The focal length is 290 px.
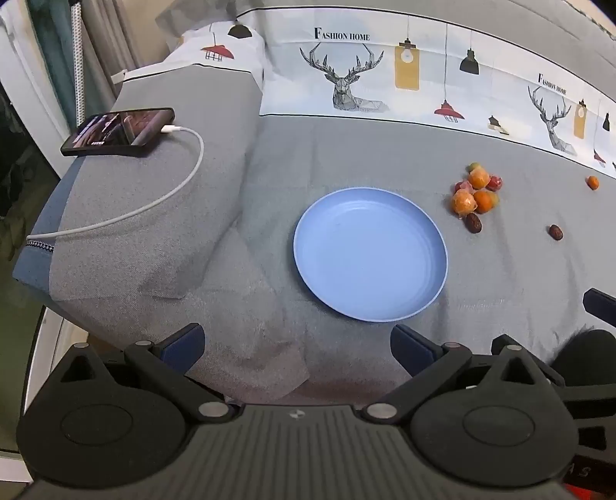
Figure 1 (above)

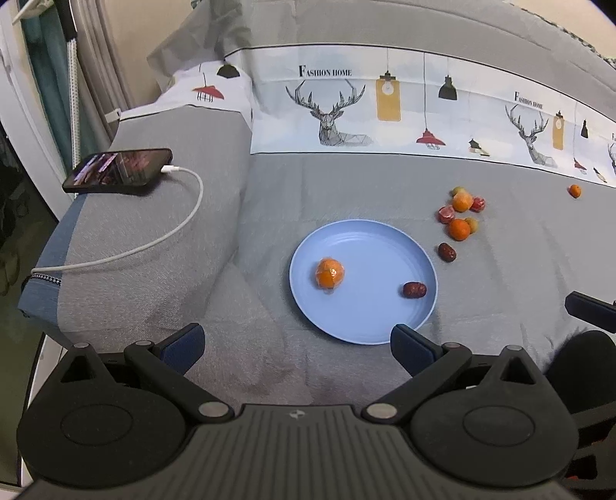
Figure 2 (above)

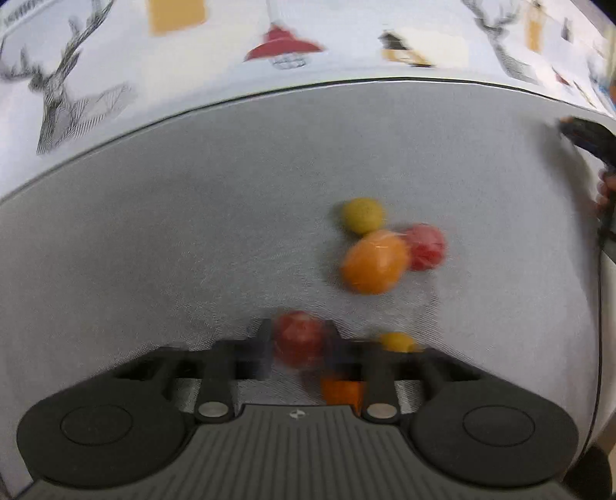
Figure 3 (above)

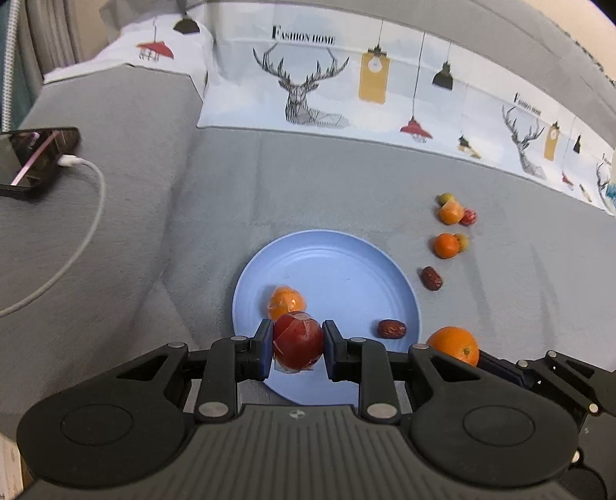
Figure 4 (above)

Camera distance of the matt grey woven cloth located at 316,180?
~42 centimetres

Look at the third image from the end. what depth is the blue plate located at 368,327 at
~34 centimetres

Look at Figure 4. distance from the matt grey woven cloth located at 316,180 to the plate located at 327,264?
~15 centimetres

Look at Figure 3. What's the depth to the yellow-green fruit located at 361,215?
~17 centimetres

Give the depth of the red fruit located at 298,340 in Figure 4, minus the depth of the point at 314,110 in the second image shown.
-51 centimetres

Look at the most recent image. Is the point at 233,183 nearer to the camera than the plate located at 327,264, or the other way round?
the plate located at 327,264

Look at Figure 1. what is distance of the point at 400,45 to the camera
~50 centimetres

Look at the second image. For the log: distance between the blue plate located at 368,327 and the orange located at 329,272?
~9 centimetres

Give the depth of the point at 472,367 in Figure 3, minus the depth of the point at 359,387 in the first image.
-21 centimetres

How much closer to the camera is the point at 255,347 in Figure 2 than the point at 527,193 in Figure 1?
13 centimetres

